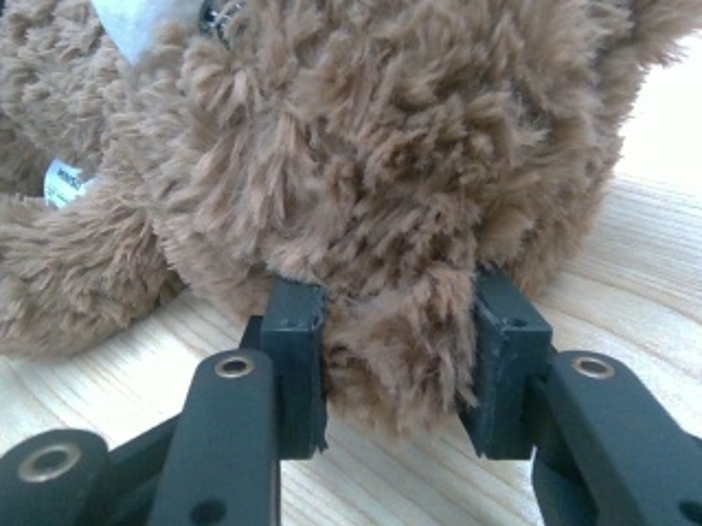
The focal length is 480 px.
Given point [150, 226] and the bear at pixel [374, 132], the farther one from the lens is point [150, 226].
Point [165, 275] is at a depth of 18 cm.
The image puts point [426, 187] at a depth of 8 cm.
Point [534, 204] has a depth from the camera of 9 cm.
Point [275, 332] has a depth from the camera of 7 cm.
